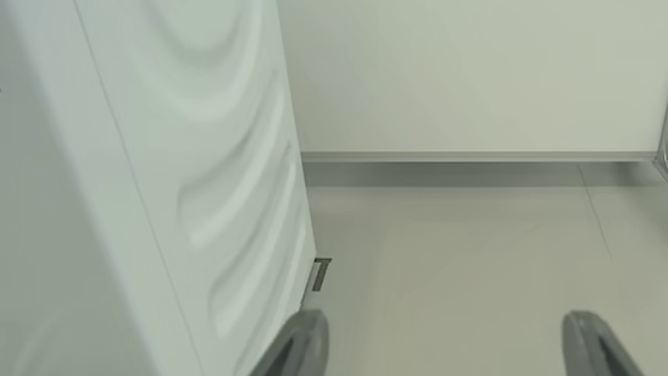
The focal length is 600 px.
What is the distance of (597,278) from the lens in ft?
2.71

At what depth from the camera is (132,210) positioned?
41.7 cm

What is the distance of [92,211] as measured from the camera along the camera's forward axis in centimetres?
37.4

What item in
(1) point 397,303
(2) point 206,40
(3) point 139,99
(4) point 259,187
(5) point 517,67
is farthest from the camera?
(5) point 517,67

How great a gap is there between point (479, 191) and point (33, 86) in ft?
2.83

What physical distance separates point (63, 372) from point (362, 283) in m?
0.50

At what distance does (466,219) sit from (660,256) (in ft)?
1.04

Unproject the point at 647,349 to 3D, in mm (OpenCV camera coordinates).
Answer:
(392, 195, 681)

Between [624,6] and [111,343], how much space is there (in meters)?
0.84

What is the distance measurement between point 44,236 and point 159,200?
8.9cm

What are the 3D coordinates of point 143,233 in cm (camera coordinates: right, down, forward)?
(-12.8, 3.2, 42.6)

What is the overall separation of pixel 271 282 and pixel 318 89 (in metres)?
0.42

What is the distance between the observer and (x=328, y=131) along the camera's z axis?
41.55 inches

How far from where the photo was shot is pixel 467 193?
3.580ft

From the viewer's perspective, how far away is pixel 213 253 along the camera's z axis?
54.1cm

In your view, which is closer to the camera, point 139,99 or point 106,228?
point 106,228

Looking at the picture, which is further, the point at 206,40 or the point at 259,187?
the point at 259,187

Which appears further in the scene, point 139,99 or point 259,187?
point 259,187

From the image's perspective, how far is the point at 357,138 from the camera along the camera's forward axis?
1.05 metres

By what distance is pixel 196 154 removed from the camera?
52.7 cm

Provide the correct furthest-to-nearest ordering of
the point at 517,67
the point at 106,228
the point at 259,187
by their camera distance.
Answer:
1. the point at 517,67
2. the point at 259,187
3. the point at 106,228

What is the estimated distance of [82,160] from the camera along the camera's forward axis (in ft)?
1.21

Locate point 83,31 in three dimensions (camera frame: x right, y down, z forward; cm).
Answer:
(-14.0, -8.5, 38.4)
